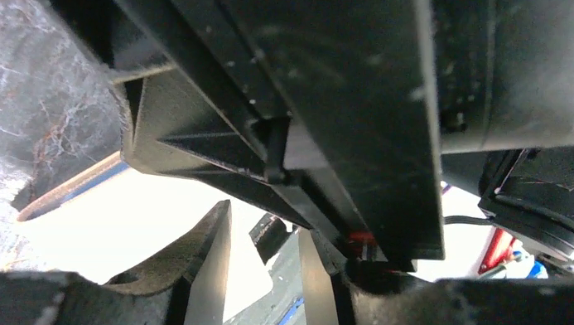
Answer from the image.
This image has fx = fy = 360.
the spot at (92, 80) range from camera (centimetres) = 13.4
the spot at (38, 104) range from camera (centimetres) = 12.6
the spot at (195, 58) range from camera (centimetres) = 4.1
